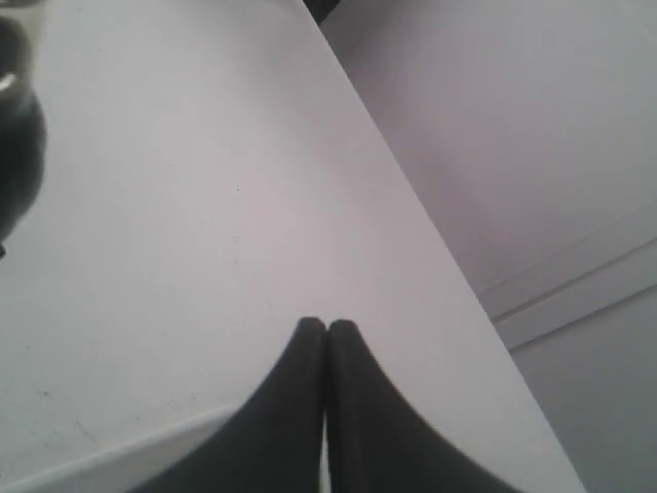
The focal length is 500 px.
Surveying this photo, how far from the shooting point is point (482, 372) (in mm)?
559

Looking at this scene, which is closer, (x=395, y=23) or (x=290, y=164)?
(x=290, y=164)

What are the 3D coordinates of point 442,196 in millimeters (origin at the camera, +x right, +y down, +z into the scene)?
(266, -66, 1159)

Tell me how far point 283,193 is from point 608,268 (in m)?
0.763

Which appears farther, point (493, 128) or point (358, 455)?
point (493, 128)

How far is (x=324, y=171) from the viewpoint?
22.09 inches

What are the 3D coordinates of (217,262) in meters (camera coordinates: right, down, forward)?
(-0.082, 0.027, 0.376)

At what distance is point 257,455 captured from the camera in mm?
65

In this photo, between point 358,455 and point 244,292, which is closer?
point 358,455

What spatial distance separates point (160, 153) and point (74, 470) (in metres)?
0.234

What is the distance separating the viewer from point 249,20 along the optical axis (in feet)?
2.107

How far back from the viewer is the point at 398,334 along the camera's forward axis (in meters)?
0.487

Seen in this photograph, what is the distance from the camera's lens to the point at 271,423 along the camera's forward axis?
0.243 feet

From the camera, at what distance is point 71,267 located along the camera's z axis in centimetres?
29.7

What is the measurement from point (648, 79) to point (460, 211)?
16.57 inches

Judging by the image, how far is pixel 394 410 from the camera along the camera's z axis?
80 mm

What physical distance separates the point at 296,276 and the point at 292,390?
0.345 metres

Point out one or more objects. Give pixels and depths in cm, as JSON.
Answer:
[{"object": "pale raised strip", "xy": [115, 452], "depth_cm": 25.9}]
